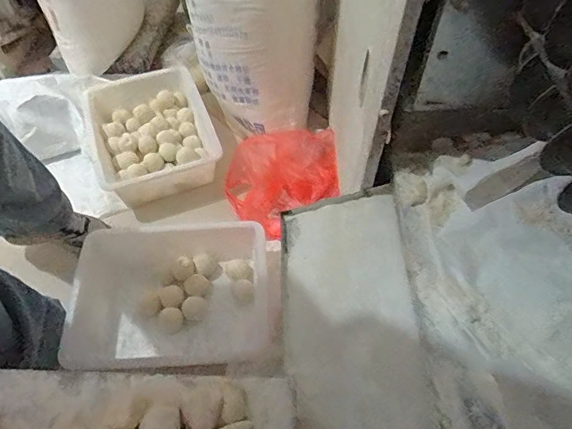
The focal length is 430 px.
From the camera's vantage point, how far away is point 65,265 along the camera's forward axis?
1074mm

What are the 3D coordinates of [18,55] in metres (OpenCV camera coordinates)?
(-0.857, -0.506, 1.332)

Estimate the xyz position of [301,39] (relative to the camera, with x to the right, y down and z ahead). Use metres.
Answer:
(0.038, -0.447, 1.107)

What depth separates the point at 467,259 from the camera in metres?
0.592

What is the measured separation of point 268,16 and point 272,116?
0.261 m

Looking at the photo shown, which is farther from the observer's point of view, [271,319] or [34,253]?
[34,253]

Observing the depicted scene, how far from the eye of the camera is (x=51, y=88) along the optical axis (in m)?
1.159

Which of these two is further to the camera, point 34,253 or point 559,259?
point 34,253

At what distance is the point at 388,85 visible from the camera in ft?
1.961

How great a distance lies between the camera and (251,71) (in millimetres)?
1107

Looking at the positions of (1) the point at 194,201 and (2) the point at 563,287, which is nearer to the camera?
(2) the point at 563,287

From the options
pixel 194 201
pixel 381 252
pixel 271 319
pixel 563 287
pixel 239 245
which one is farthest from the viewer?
pixel 194 201

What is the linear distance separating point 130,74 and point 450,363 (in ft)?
4.153

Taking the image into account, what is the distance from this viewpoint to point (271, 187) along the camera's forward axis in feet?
3.725

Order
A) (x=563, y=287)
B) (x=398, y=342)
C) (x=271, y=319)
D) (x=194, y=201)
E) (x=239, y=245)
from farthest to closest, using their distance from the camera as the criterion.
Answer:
(x=194, y=201), (x=239, y=245), (x=271, y=319), (x=398, y=342), (x=563, y=287)

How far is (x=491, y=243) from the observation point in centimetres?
59.1

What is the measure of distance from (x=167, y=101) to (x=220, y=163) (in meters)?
0.291

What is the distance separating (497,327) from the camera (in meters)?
0.534

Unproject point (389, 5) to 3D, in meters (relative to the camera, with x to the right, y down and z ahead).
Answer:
(0.129, -0.263, 0.553)

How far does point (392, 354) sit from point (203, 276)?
538 millimetres

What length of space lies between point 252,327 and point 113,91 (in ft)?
2.823

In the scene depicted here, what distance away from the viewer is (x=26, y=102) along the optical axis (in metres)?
1.154

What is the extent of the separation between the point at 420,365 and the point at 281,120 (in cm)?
81.2
